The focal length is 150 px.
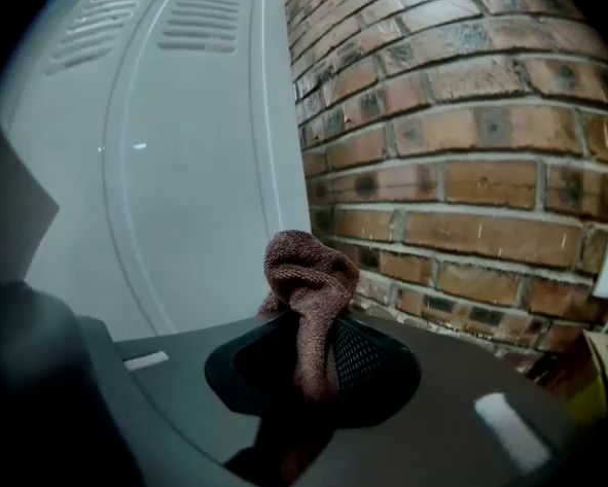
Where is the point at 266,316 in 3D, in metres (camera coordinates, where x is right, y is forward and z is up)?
(-0.023, 0.093, -0.046)

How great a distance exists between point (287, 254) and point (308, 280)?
2.1 centimetres

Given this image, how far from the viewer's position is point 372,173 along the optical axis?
0.662ft

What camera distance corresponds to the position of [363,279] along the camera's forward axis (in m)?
0.279

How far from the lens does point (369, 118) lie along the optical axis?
0.564ft

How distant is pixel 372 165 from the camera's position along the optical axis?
0.652 feet

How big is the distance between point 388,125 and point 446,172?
10.0 cm

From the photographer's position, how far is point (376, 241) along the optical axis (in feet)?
0.774

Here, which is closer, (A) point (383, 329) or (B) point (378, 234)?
(A) point (383, 329)

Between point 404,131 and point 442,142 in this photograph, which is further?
point 404,131

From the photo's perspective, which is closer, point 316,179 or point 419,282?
point 419,282

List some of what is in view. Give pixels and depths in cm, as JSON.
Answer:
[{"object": "reddish-brown cloth", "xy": [309, 282], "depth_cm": 9.9}]

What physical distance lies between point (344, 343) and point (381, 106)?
0.272 meters

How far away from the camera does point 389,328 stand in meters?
0.069

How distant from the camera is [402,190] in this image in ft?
0.585

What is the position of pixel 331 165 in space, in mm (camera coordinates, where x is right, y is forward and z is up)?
(49, 256, 141)

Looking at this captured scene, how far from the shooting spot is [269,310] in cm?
10.7

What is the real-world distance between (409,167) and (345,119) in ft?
0.427
